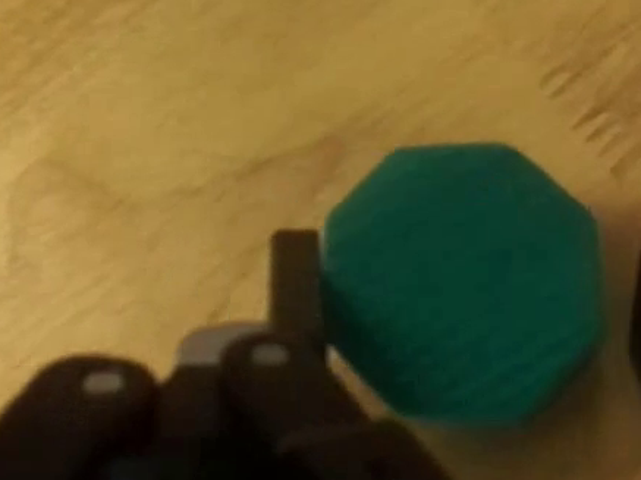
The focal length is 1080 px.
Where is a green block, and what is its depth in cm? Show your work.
Location: (462, 264)
Endpoints: (457, 146), (469, 425)
Apparent span = √((469 - 457)² + (425 - 146)²) = 279 px
Physical span ≈ 4.1 cm
Distance = focal length × physical span / apparent span = 1080 × 4.1 / 279 = 15.9 cm
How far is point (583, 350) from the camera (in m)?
0.153
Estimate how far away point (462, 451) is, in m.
0.174
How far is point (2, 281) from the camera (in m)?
0.202
